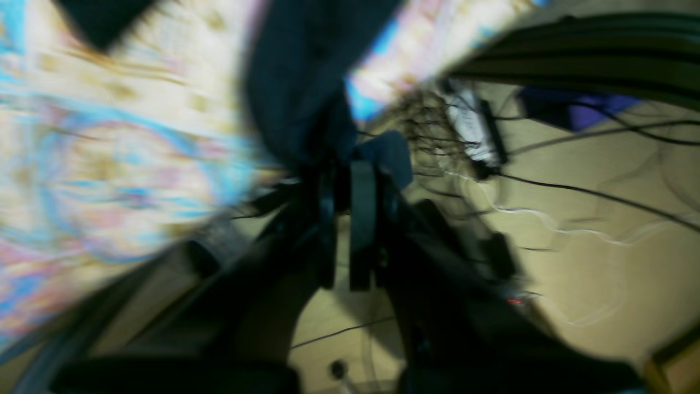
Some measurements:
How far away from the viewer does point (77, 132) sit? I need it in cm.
13.7 centimetres
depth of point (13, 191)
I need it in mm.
147 millimetres
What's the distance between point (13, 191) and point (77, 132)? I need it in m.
0.053 metres
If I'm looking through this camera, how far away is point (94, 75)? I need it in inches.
5.0 inches
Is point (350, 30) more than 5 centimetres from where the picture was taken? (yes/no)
yes
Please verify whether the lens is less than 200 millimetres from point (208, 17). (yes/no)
yes
